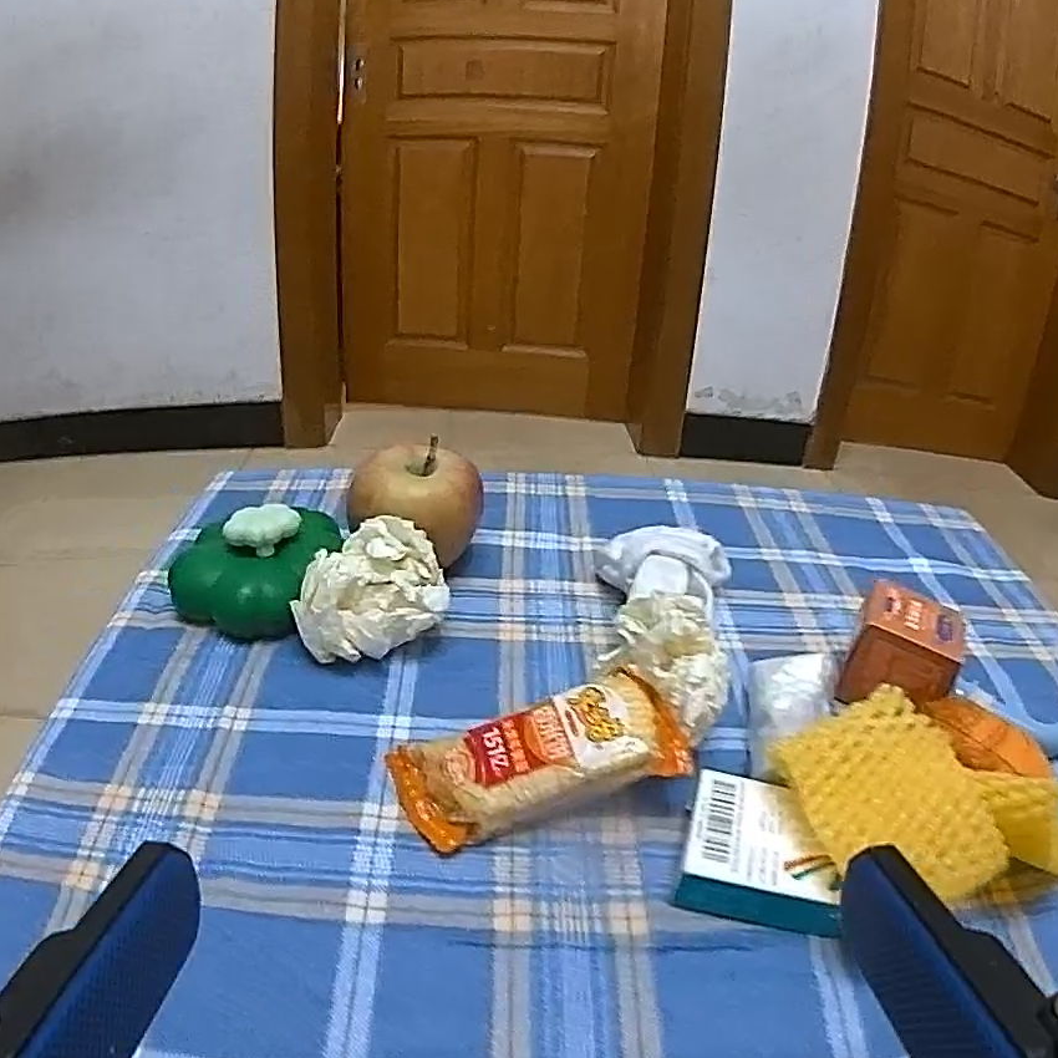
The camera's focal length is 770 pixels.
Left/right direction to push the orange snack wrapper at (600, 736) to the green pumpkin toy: left.
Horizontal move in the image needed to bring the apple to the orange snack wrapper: right.
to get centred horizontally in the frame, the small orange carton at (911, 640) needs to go left.
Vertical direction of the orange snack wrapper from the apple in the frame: down
